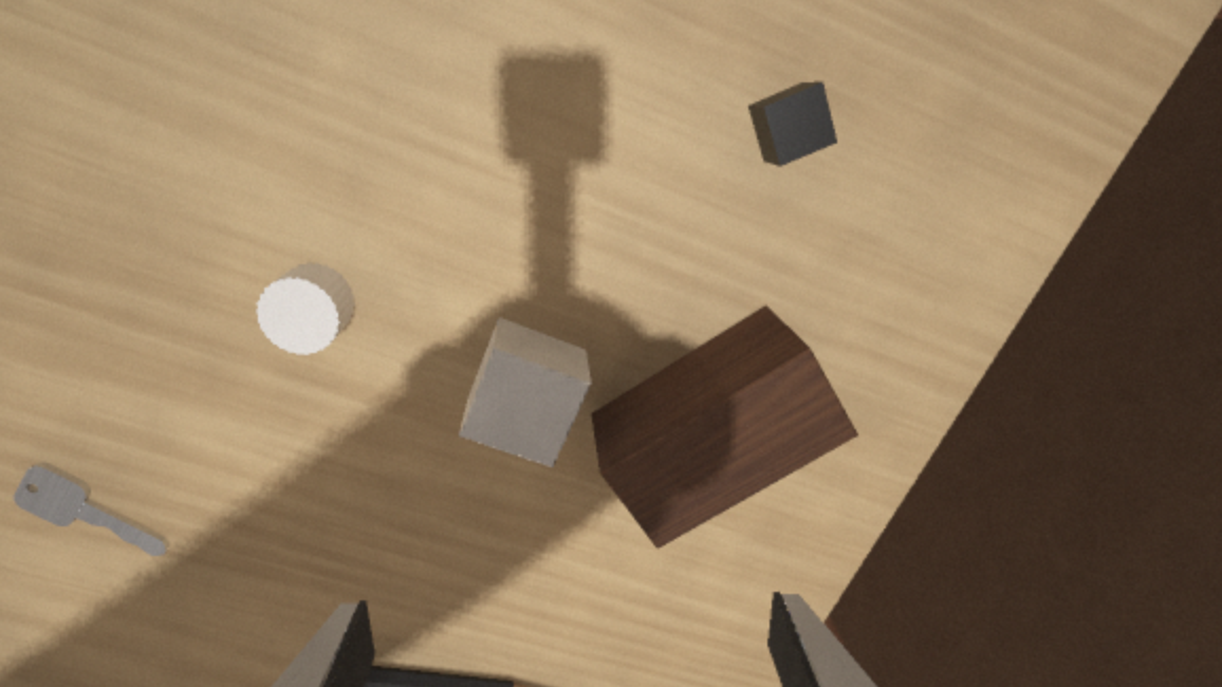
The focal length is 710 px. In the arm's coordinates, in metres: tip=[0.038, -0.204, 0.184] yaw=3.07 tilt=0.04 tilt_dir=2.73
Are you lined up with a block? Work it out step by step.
Block: at (527, 394)
Going straight down, the gripper lands at: (557, 373)
Error right in the picture ~ -0.010 m
Error up in the picture ~ -0.007 m
Picture right, in the arm's axes = (cos(yaw), sin(yaw)) = (cos(3.07), sin(3.07)) = (-0.997, 0.072)
Picture up, in the arm's axes = (-sin(yaw), cos(yaw)) = (-0.072, -0.997)
Move = error right * picture right + error up * picture up = -0.010 * (-0.997, 0.072) + (-0.007) * (-0.072, -0.997) = (0.010, 0.006) m
Goal = tip + move = (0.038, -0.204) + (0.010, 0.006) = (0.048, -0.198) m
Distance to move = sqrt(0.010**2 + 0.006**2) = 0.012 m
Lined up (within 0.02 m)? 0.012 < 0.02, so yes
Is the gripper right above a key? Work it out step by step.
Key: at (72, 502)
Going straight down, the gripper lands at: (557, 373)
Error right in the picture ~ -0.183 m
Error up in the picture ~ -0.056 m
Picture right, in the arm's axes = (cos(yaw), sin(yaw)) = (cos(3.07), sin(3.07)) = (-0.997, 0.072)
Picture up, in the arm's axes = (-sin(yaw), cos(yaw)) = (-0.072, -0.997)
Move = error right * picture right + error up * picture up = -0.183 * (-0.997, 0.072) + (-0.056) * (-0.072, -0.997) = (0.186, 0.043) m
Goal = tip + move = (0.038, -0.204) + (0.186, 0.043) = (0.224, -0.161) m
Distance to move = sqrt(0.186**2 + 0.043**2) = 0.191 m
Lined up (within 0.02 m)? 0.191 >= 0.02, so no
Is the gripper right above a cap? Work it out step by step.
Cap: at (305, 307)
Going straight down, the gripper lands at: (557, 373)
Error right in the picture ~ -0.079 m
Error up in the picture ~ 0.020 m
Picture right, in the arm's axes = (cos(yaw), sin(yaw)) = (cos(3.07), sin(3.07)) = (-0.997, 0.072)
Picture up, in the arm's axes = (-sin(yaw), cos(yaw)) = (-0.072, -0.997)
Move = error right * picture right + error up * picture up = -0.079 * (-0.997, 0.072) + 0.020 * (-0.072, -0.997) = (0.077, -0.026) m
Goal = tip + move = (0.038, -0.204) + (0.077, -0.026) = (0.115, -0.230) m
Distance to move = sqrt(0.077**2 + (-0.026)**2) = 0.081 m
Lined up (within 0.02 m)? 0.081 >= 0.02, so no
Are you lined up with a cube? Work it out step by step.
Cube: at (793, 123)
Going straight down, the gripper lands at: (557, 373)
Error right in the picture ~ 0.073 m
Error up in the picture ~ 0.071 m
Picture right, in the arm's axes = (cos(yaw), sin(yaw)) = (cos(3.07), sin(3.07)) = (-0.997, 0.072)
Picture up, in the arm's axes = (-sin(yaw), cos(yaw)) = (-0.072, -0.997)
Move = error right * picture right + error up * picture up = 0.073 * (-0.997, 0.072) + 0.071 * (-0.072, -0.997) = (-0.078, -0.066) m
Goal = tip + move = (0.038, -0.204) + (-0.078, -0.066) = (-0.040, -0.270) m
Distance to move = sqrt((-0.078)**2 + (-0.066)**2) = 0.102 m
Lined up (within 0.02 m)? 0.102 >= 0.02, so no
